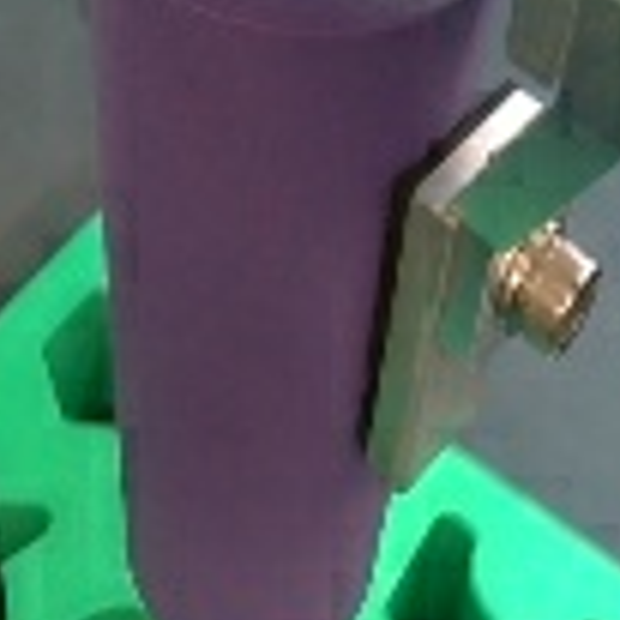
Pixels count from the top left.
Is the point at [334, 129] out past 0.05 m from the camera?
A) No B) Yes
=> B) Yes
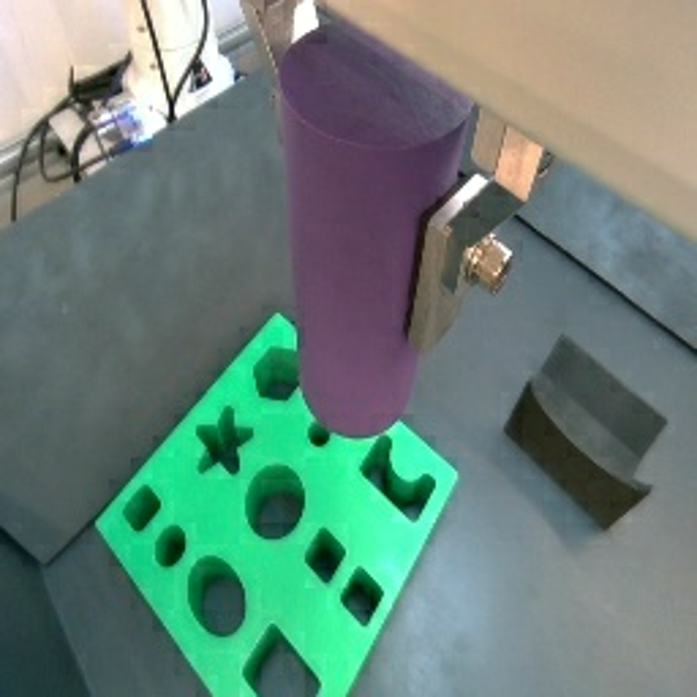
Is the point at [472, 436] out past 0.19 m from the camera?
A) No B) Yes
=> B) Yes
